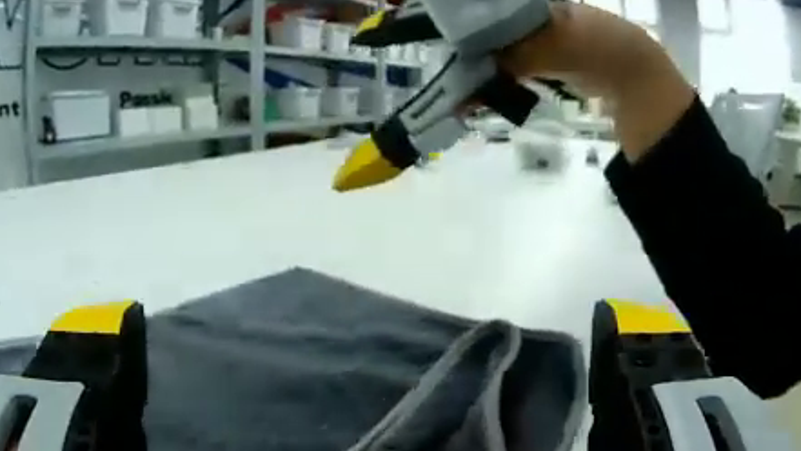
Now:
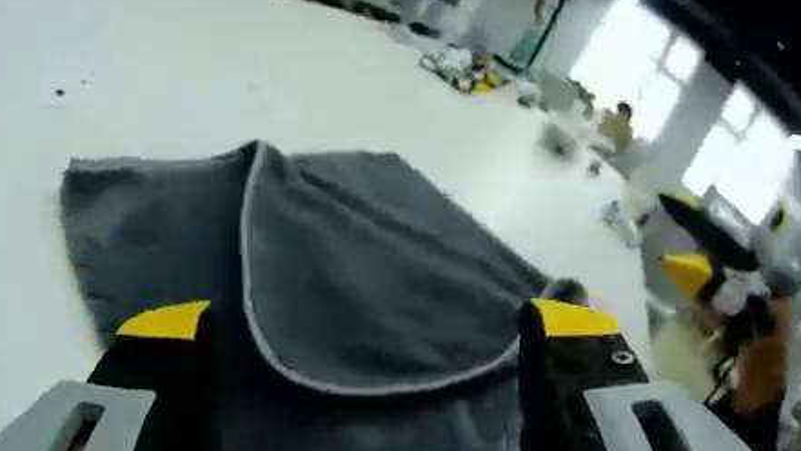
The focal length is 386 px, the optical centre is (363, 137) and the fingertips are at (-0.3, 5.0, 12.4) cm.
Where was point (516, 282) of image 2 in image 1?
[435, 343]
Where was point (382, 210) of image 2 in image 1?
[256, 328]
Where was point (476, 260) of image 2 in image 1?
[376, 342]
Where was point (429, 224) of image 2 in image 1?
[317, 324]
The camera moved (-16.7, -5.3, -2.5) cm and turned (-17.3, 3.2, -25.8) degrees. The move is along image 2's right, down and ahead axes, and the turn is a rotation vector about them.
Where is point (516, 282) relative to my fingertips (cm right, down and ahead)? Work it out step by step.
Same point in image 1: (435, 343)
Lens distortion: too large to triangulate
Depth ≈ 33.0 cm
Right of the camera ≈ 14.7 cm
Down from the camera ≈ 13.9 cm
From the fingertips = (right, down, depth) − fingertips = (14.7, 13.9, 33.0) − (-0.3, 5.0, 12.4) = (15.0, 8.9, 20.6) cm
Is that point where the fingertips would close? no
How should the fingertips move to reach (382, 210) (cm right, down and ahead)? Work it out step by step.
Same point in image 1: (256, 328)
Lens distortion: too large to triangulate
Depth ≈ 34.2 cm
Right of the camera = (x − centre x) × depth / focal length = (382 − 363) × 34.2 / 386 = 1.7 cm
Down from the camera = (y − centre y) × depth / focal length = (210 − 137) × 34.2 / 386 = 6.5 cm
From the fingertips = (right, down, depth) − fingertips = (1.7, 6.5, 34.2) − (-0.3, 5.0, 12.4) = (2.0, 1.5, 21.8) cm
Is that point where the fingertips would close? no
